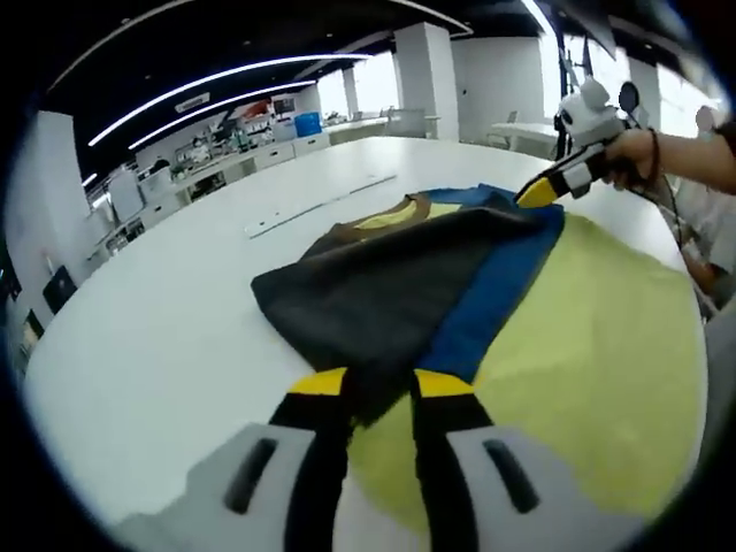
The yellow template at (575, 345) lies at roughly 12.0 centimetres from the camera.
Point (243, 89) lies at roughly 405.8 centimetres from the camera.
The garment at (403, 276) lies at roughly 19.6 centimetres from the camera.
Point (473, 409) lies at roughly 7.8 centimetres from the camera.
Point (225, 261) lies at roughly 27.7 centimetres from the camera.
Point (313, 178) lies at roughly 51.6 centimetres from the camera.
